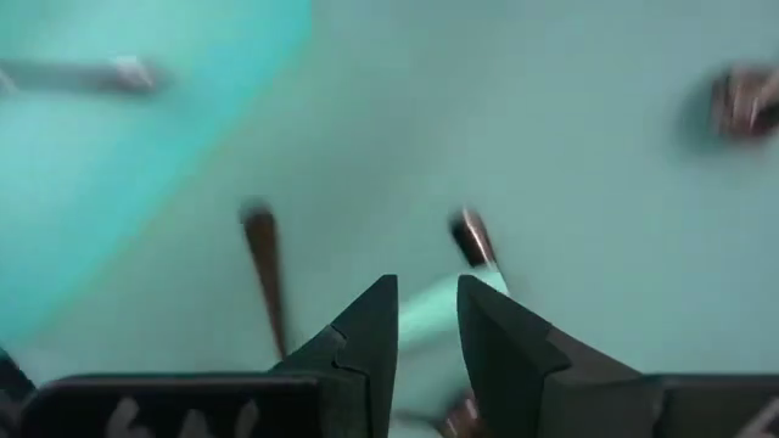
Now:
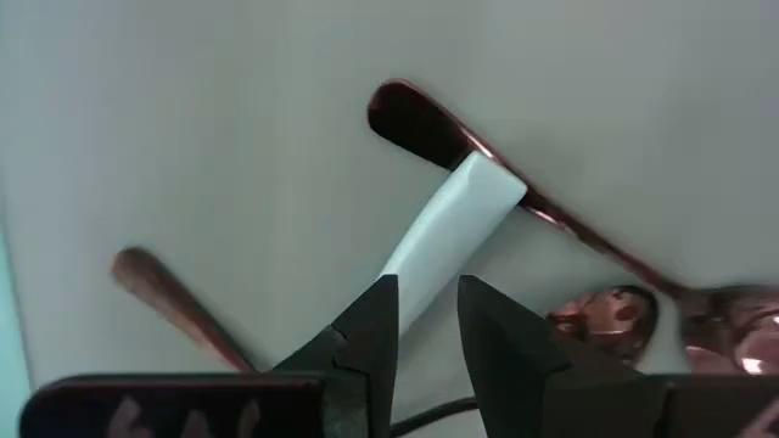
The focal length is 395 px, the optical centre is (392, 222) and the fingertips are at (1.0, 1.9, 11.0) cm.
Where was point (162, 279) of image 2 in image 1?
[264, 248]
